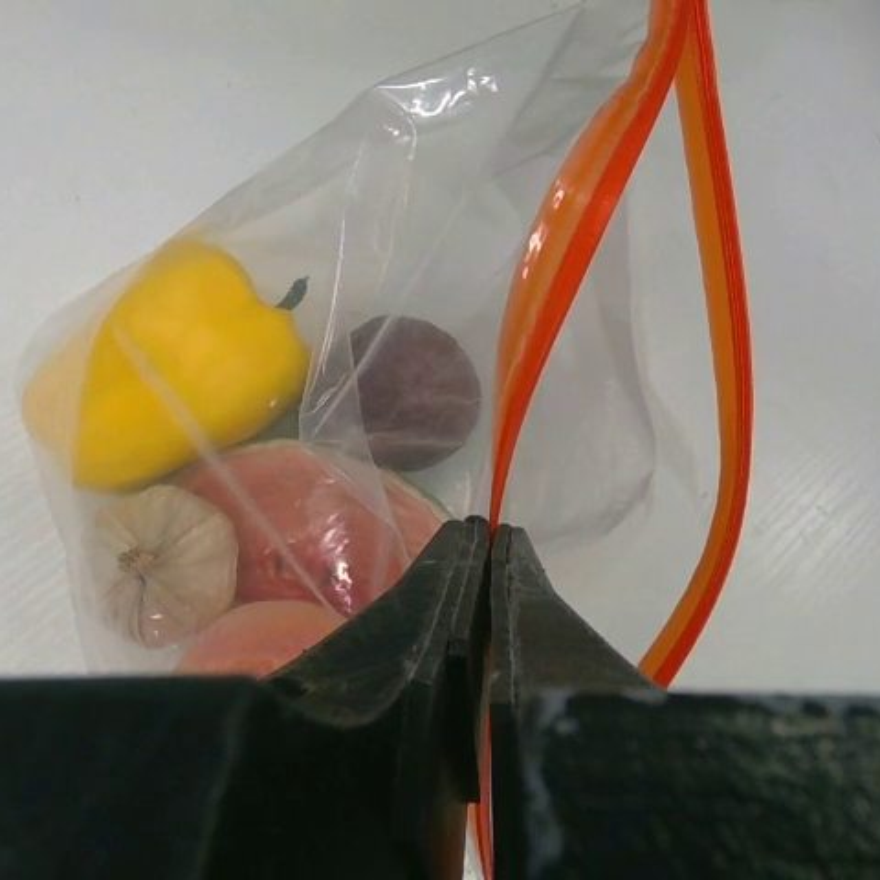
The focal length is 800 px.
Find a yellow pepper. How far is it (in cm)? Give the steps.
Pixel: (173, 376)
Opposite edges: (70, 471), (257, 299)
Apparent span = √((257 - 70)² + (471 - 299)²) = 254 px
Real span ≈ 8.6 cm
Depth = focal length × real span / apparent span = 800 × 8.6 / 254 = 27.1 cm
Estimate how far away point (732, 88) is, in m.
0.426
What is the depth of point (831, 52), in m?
0.450
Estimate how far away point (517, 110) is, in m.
0.381
